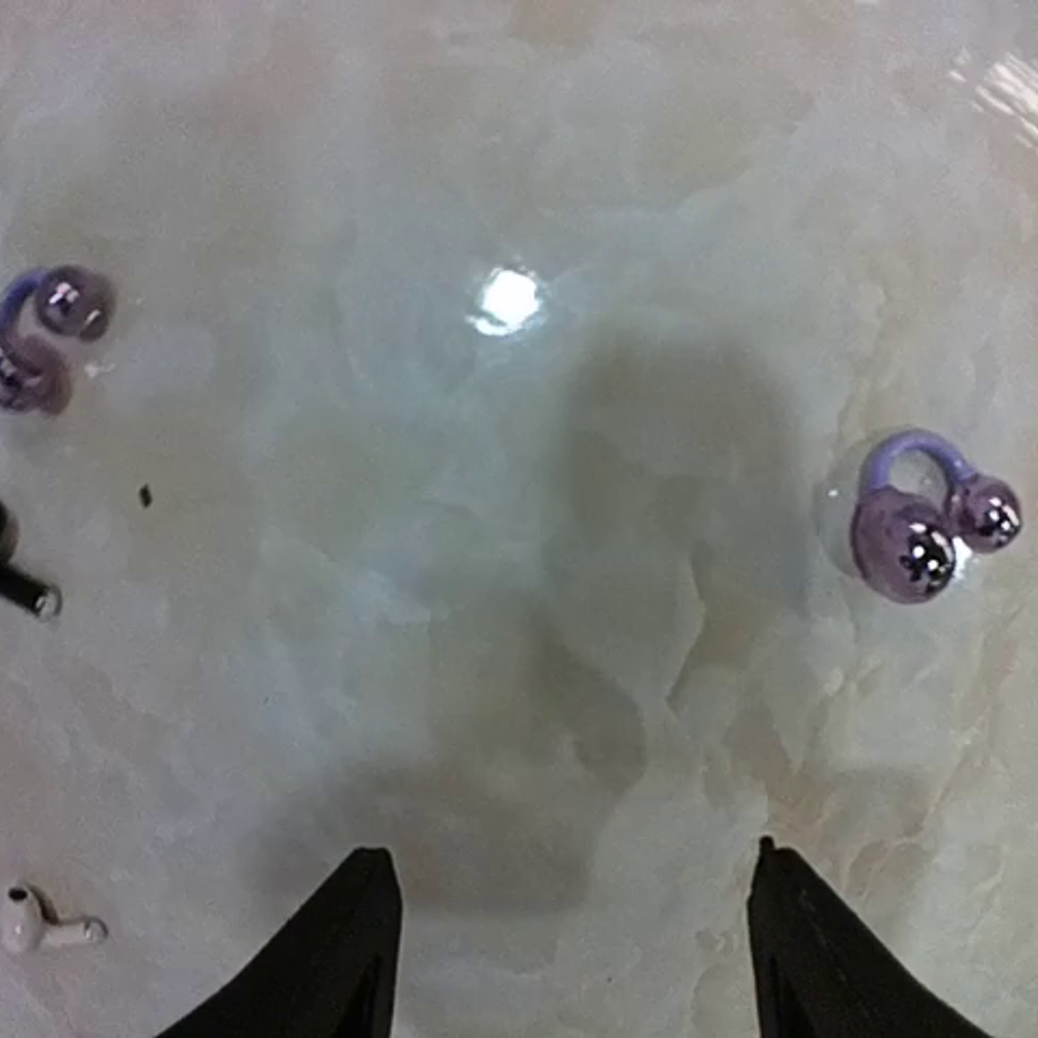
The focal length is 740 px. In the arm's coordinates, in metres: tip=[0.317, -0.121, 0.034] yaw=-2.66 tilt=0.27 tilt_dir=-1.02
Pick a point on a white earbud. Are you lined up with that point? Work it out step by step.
White earbud: at (27, 928)
Spot straight below the gripper: (577, 774)
Gap right in the picture ≈ -0.137 m
Gap up in the picture ≈ -0.058 m
Picture right, in the arm's axes = (cos(yaw), sin(yaw)) = (cos(-2.66), sin(-2.66)) = (-0.886, -0.463)
Picture up, in the arm's axes = (-sin(yaw), cos(yaw)) = (0.463, -0.886)
Move = gap right × picture right + gap up × picture up = -0.137 × (-0.886, -0.463) + (-0.058) × (0.463, -0.886) = (0.095, 0.115) m
New position = tip + move = (0.317, -0.121) + (0.095, 0.115) = (0.412, -0.006) m
Distance to move = √(0.095² + 0.115²) = 0.149 m
Lined up (within 0.02 m)? 0.149 ≥ 0.02, so no
